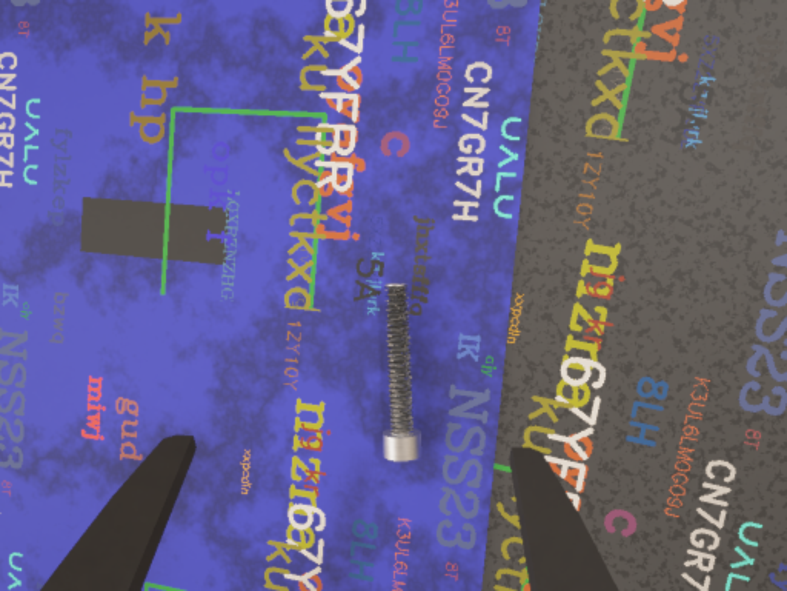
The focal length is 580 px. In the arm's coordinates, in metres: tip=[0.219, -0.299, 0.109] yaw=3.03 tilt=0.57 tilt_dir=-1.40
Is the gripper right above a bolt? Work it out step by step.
Bolt: at (400, 373)
Spot straight below the gripper: (426, 358)
Gap right in the image: about -0.009 m
Gap up in the image: about -0.004 m
Image right, in the arm's axes = (cos(yaw), sin(yaw)) = (cos(3.03), sin(3.03)) = (-0.994, 0.111)
Image up, in the arm's axes = (-sin(yaw), cos(yaw)) = (-0.111, -0.994)
Move = gap right * image right + gap up * image up = -0.009 * (-0.994, 0.111) + (-0.004) * (-0.111, -0.994) = (0.009, 0.003) m
Target = tip + move = (0.219, -0.299) + (0.009, 0.003) = (0.228, -0.296) m
Length of the move = sqrt(0.009^2 + 0.003^2) = 0.009 m
Lined up (within 0.02 m)? 0.009 < 0.02, so yes
